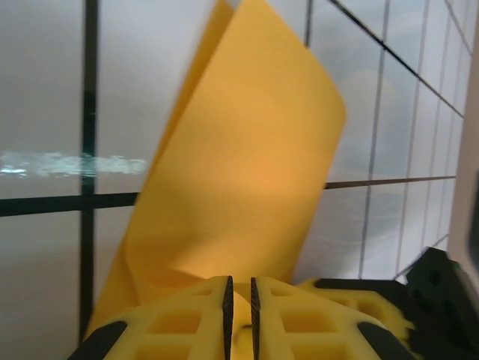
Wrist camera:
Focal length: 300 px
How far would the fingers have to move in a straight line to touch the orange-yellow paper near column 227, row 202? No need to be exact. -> 34 mm
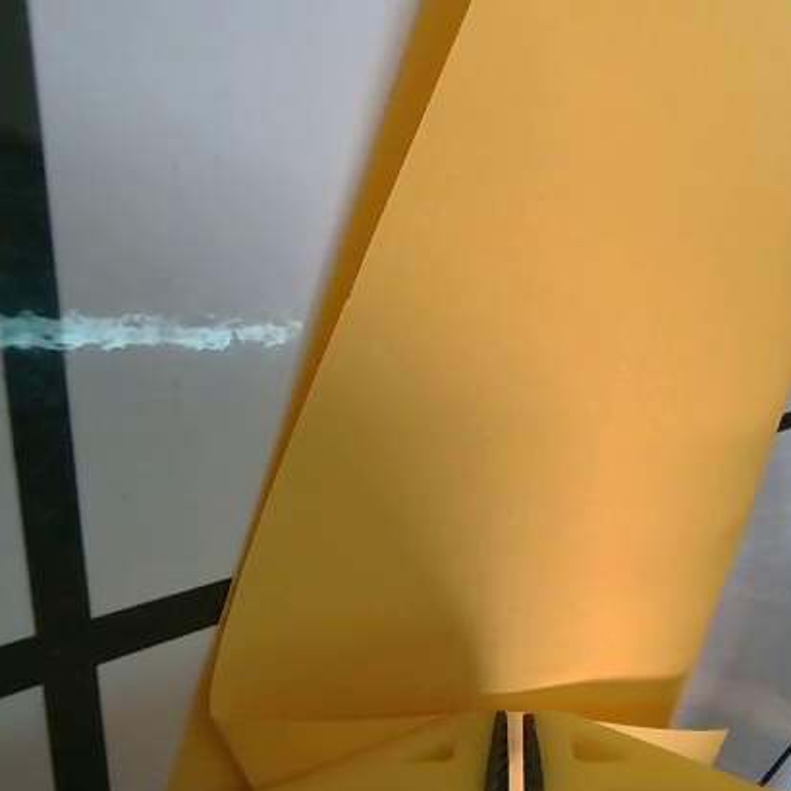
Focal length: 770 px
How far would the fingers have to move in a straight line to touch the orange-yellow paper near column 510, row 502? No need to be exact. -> 30 mm
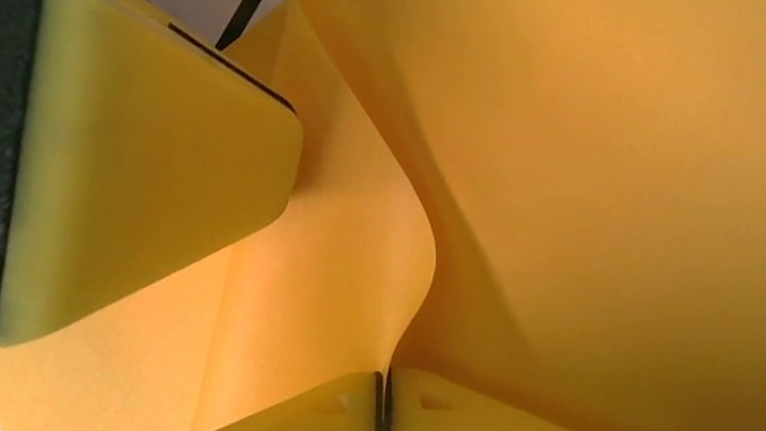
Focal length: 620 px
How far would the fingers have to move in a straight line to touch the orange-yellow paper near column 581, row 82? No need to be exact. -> 55 mm
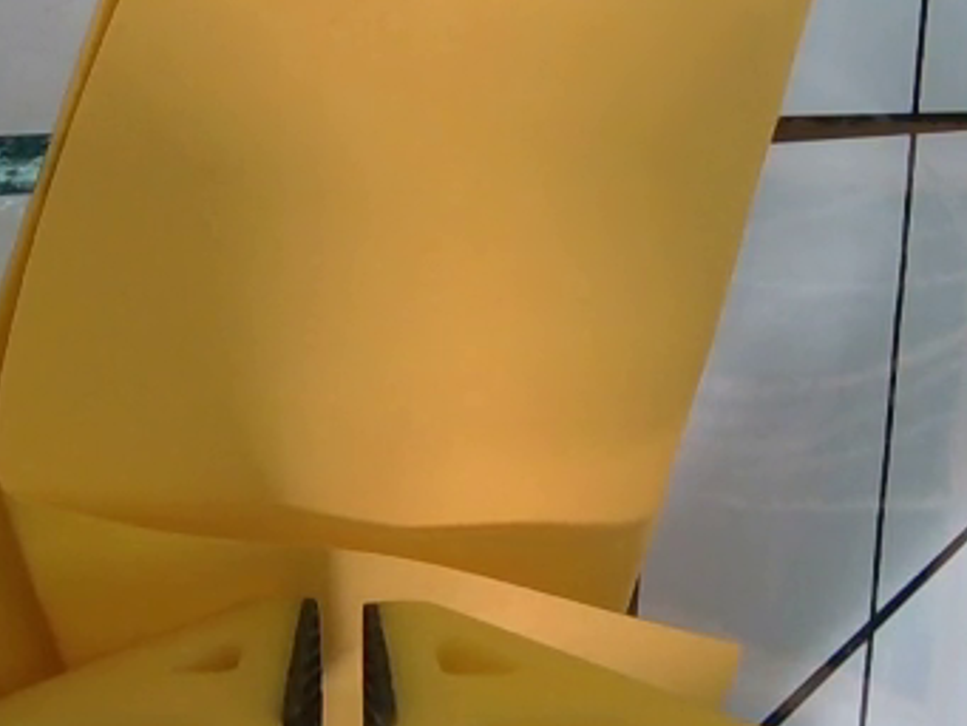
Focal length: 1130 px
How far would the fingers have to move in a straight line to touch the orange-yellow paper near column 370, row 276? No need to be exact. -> 32 mm
